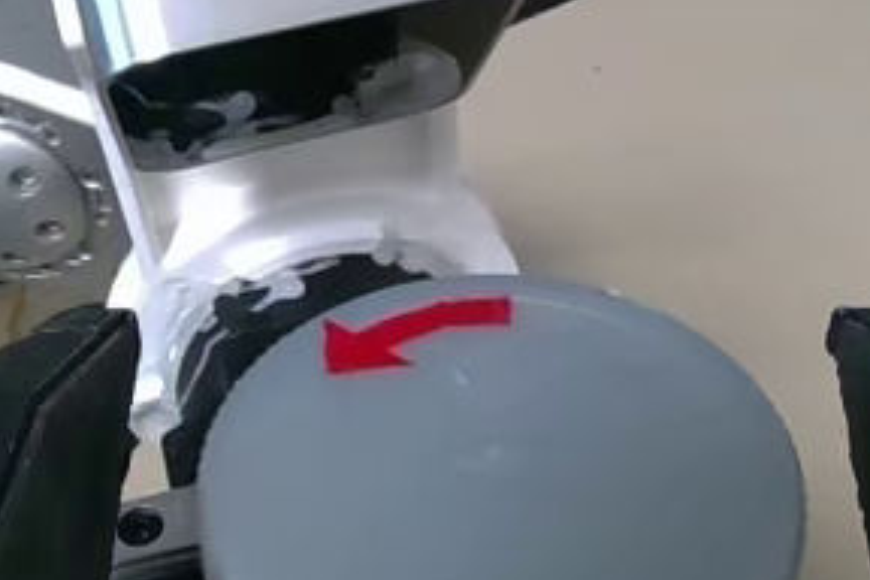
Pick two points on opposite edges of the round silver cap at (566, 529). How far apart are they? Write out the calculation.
True span: about 4.7 cm
Opposite edges: (207, 552), (800, 515)
Apparent span = sqrt((800 - 207)^2 + (552 - 515)^2) = 594 px
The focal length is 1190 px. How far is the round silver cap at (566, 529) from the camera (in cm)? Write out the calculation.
Distance from the camera = focal length * true span / apparent span = 1190 * 4.7 / 594 = 9.4 cm
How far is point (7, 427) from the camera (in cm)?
9.5
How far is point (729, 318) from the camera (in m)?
0.38
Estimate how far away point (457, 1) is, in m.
0.13
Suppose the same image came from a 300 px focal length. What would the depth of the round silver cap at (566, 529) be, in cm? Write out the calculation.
Distance from the camera = focal length * true span / apparent span = 300 * 4.7 / 594 = 2.4 cm
